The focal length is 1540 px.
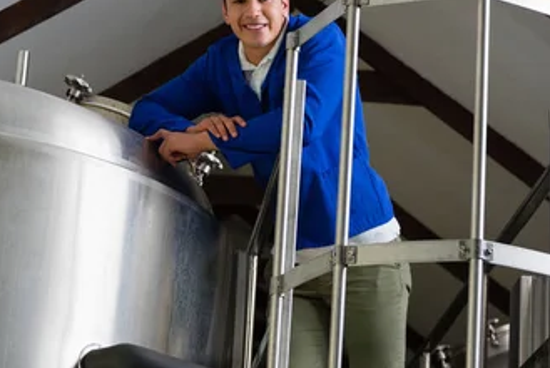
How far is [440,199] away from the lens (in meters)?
9.18

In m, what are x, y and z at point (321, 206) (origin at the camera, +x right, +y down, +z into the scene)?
(0.11, 0.05, 3.74)

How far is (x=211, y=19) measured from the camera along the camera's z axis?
8.17 m

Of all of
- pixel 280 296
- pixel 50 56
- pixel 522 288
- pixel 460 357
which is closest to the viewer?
pixel 280 296

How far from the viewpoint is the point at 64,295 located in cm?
355

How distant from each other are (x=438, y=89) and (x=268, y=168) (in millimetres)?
4427

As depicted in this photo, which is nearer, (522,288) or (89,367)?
(89,367)

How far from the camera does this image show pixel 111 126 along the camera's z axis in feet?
12.6

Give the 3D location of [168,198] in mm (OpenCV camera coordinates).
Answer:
(-269, 36, 3872)

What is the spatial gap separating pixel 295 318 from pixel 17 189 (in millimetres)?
772

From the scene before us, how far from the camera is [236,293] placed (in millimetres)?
4124

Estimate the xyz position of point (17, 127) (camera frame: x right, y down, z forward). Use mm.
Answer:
(-604, -131, 3606)

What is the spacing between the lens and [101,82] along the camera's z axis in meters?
8.29

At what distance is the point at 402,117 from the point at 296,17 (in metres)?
4.88

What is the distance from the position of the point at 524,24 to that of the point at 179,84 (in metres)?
3.47

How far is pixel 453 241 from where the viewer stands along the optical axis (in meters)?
3.08

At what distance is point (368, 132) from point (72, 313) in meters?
5.47

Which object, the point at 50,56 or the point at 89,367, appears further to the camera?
the point at 50,56

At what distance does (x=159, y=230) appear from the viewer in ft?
12.5

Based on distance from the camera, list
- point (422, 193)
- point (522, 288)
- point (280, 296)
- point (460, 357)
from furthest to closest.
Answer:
point (422, 193), point (460, 357), point (522, 288), point (280, 296)

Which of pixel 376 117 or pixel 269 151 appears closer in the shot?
pixel 269 151

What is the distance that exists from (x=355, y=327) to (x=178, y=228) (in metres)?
0.54

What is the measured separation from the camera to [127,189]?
3.75 m
